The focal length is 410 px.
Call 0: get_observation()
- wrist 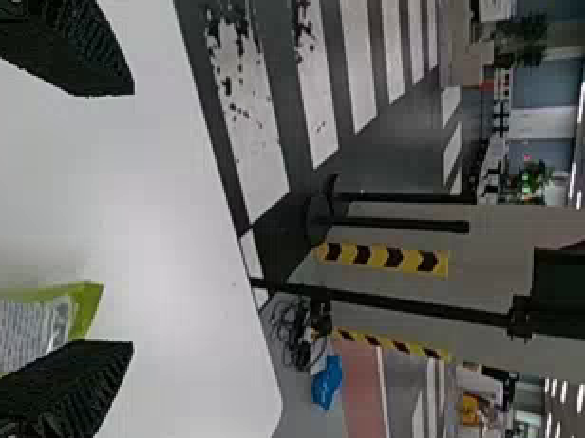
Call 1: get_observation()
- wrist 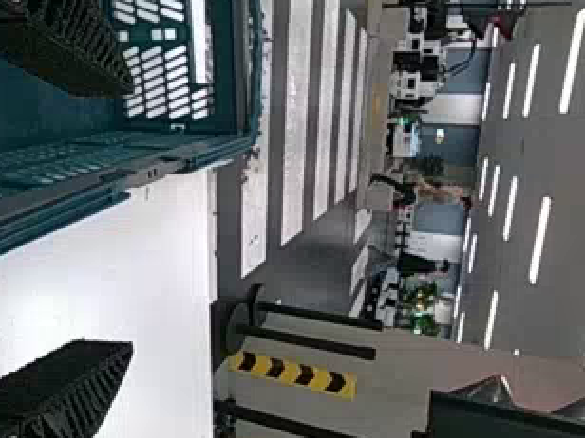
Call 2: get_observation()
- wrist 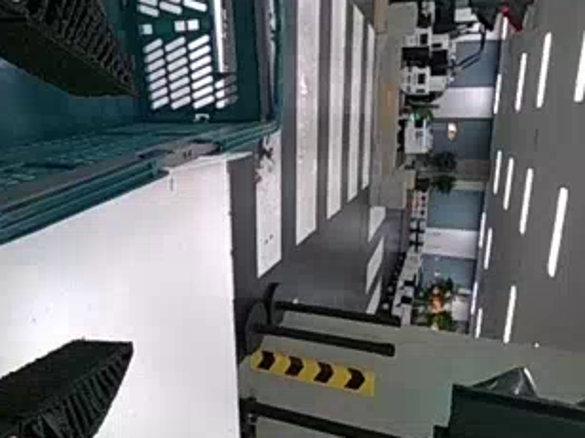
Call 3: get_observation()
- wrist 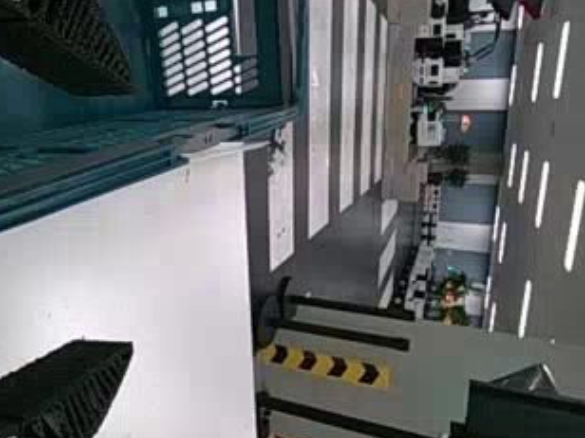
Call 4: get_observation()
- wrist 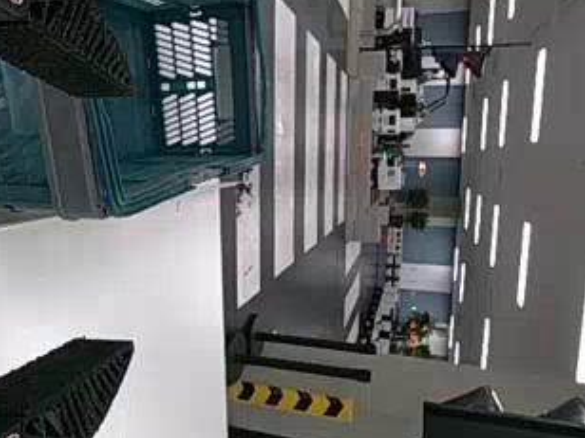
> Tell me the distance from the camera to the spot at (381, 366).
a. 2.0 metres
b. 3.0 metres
b. 3.0 metres
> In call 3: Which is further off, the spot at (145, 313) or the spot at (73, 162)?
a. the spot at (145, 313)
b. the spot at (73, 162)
a. the spot at (145, 313)
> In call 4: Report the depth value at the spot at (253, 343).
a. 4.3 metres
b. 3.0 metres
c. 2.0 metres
b. 3.0 metres
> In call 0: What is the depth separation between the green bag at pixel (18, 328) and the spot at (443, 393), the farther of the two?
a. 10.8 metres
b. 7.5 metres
b. 7.5 metres
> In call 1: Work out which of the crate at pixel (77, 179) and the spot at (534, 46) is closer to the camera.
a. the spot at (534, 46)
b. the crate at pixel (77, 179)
b. the crate at pixel (77, 179)
